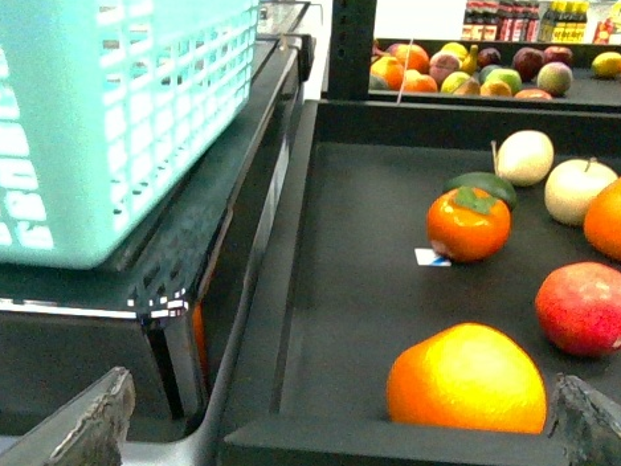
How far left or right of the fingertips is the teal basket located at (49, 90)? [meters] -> The left/right displacement of the teal basket located at (49, 90) relative to the tool tip is 0.085 m left.
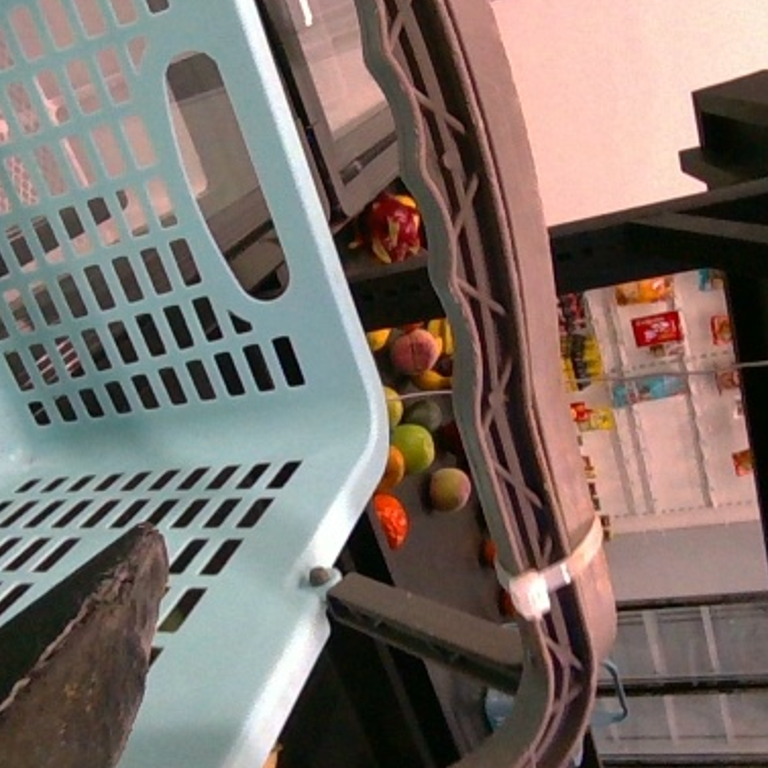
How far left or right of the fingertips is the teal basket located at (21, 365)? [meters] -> The left/right displacement of the teal basket located at (21, 365) relative to the tool tip is 0.204 m left.
